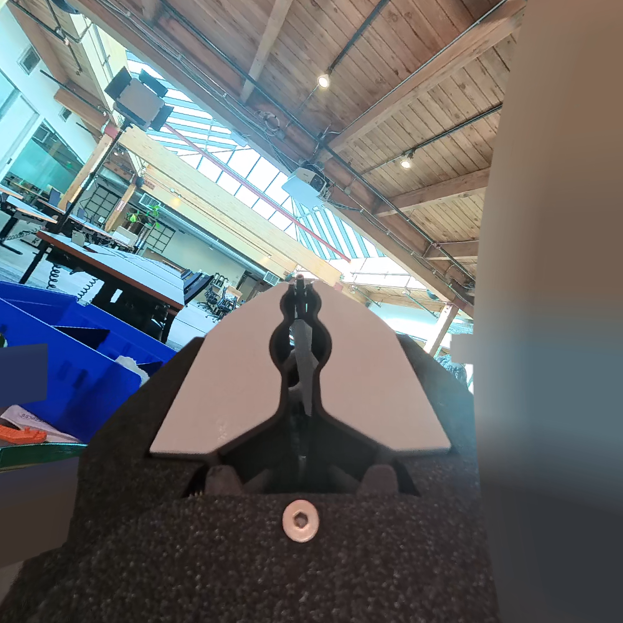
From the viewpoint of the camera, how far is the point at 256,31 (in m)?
3.15

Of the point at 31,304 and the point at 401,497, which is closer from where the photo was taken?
the point at 401,497

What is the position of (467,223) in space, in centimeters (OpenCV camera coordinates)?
(217.9, -122.7, 442.8)

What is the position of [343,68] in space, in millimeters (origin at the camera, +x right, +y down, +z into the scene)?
(305, -2419, 3059)

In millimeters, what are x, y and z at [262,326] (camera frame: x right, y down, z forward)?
(-16, 5, 99)

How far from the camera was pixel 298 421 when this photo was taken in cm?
16.0

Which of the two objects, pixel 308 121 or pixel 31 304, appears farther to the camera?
pixel 308 121

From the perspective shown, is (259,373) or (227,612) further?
(259,373)

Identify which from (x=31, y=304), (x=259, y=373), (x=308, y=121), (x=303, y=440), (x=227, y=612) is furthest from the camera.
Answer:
(x=308, y=121)

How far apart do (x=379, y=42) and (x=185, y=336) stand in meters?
4.29

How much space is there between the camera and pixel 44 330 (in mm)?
361

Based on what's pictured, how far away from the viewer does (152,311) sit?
213.4 cm

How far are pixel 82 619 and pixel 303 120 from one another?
476.9cm

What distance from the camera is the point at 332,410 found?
72 millimetres

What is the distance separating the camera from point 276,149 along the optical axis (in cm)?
421.9

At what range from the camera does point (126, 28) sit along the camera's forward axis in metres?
3.39

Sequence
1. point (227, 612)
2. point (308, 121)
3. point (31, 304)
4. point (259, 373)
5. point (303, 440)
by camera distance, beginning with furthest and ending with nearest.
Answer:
point (308, 121)
point (31, 304)
point (303, 440)
point (259, 373)
point (227, 612)

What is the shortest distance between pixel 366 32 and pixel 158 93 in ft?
6.16

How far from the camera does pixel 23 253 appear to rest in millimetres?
4128

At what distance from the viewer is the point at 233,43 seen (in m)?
3.44

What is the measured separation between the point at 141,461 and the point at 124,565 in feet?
0.07

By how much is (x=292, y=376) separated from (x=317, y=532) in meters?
0.11
